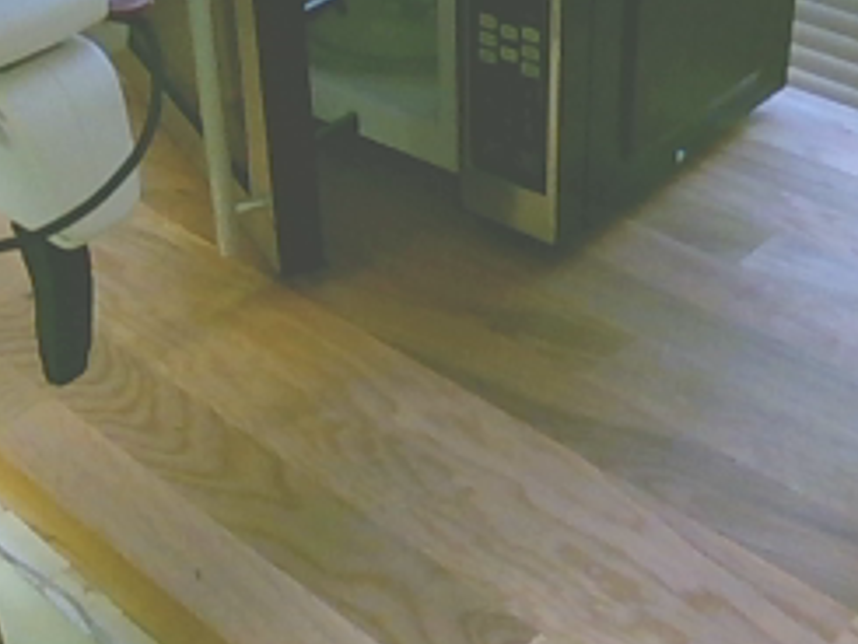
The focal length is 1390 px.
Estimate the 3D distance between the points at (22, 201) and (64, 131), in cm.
4.4
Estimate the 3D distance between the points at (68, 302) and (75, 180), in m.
0.093
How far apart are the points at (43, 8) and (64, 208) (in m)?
0.075
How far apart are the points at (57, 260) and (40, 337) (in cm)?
4.6
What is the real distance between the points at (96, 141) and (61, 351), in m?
0.126
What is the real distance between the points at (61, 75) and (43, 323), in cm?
13.2
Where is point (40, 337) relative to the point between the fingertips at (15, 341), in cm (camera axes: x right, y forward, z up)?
2.7, -4.6, 0.7
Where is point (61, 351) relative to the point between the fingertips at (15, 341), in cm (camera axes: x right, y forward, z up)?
3.5, -4.3, 0.0
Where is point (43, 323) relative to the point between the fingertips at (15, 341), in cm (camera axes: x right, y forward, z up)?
3.1, -5.5, 1.4
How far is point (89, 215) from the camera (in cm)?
53.4
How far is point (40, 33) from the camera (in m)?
0.506
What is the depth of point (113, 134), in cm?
53.4
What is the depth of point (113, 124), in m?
0.533
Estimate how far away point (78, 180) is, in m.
0.526
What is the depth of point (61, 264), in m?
0.583
